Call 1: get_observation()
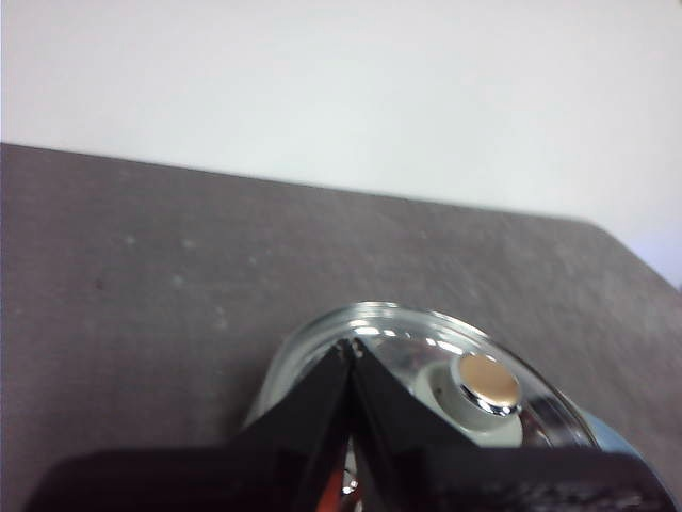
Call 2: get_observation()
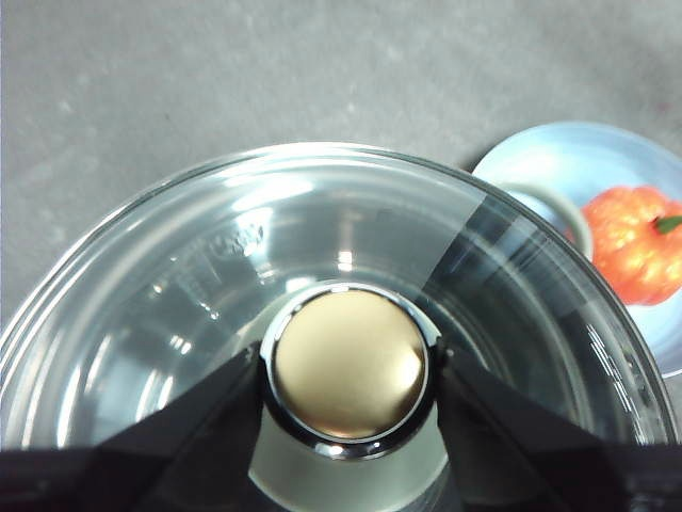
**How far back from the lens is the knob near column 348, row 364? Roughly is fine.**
~11 cm.

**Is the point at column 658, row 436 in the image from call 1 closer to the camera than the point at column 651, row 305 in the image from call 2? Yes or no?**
No.

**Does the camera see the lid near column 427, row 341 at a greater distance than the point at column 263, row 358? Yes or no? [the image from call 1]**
No.

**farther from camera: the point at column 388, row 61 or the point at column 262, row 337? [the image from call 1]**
The point at column 388, row 61.

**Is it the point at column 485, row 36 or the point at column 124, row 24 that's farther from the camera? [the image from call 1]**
The point at column 485, row 36.

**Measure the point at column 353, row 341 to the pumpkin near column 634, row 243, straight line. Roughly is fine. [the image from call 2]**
~27 cm.

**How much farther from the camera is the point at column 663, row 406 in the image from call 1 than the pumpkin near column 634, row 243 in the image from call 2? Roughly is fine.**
34 cm.

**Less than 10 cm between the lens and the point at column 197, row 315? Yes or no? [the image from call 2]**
No.

